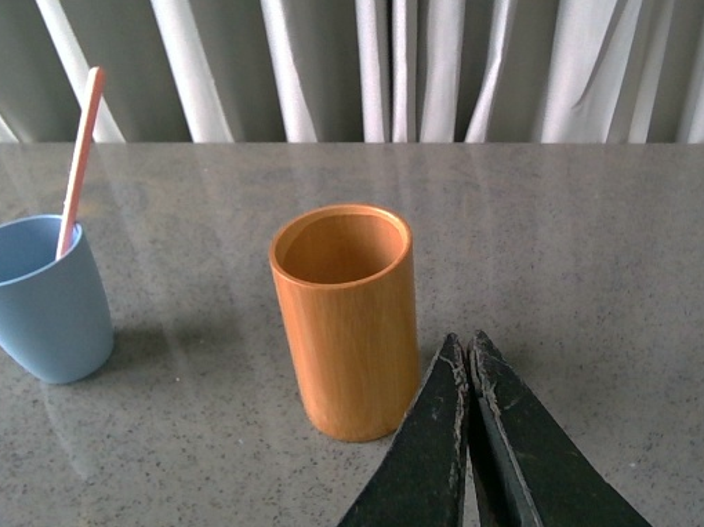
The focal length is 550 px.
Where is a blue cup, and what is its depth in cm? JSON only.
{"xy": [44, 313], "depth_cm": 34.7}
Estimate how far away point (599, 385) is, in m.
0.38
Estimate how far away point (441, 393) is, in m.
0.08
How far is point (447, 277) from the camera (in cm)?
48.2
